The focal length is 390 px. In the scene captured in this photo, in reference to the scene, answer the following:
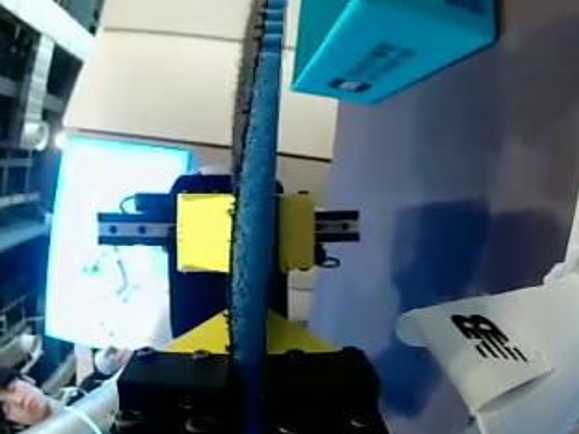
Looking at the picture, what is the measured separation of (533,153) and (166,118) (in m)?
1.787

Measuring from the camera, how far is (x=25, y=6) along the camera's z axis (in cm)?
369.2

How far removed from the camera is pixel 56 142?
5843mm

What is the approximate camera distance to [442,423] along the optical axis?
12.91 inches

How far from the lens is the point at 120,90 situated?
1789 millimetres

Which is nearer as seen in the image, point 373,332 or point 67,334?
point 373,332

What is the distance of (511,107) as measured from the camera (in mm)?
289

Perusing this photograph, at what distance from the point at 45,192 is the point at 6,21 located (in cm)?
318.0

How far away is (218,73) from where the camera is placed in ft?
6.316

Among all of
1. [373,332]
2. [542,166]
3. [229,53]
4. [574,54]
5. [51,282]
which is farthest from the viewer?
[229,53]

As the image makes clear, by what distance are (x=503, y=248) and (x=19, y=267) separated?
24.552ft

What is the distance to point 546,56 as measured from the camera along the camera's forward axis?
0.240 m

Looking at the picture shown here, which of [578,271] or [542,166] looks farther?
[542,166]

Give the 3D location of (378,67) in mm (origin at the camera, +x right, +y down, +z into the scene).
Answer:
(111, -176, 439)

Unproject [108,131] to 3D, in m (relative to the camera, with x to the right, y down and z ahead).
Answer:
(-0.871, -0.402, 1.719)

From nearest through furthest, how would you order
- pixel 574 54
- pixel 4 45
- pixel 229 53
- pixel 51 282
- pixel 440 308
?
pixel 440 308 → pixel 574 54 → pixel 51 282 → pixel 229 53 → pixel 4 45

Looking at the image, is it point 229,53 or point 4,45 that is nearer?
point 229,53

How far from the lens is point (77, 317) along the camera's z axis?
168.4 cm

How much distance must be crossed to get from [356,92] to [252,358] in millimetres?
547

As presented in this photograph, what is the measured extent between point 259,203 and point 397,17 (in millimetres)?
294

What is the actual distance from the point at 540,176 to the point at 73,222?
184.6cm

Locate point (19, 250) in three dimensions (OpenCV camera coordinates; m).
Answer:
(-4.692, 0.739, 5.711)

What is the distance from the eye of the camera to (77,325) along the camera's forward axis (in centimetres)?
168.7
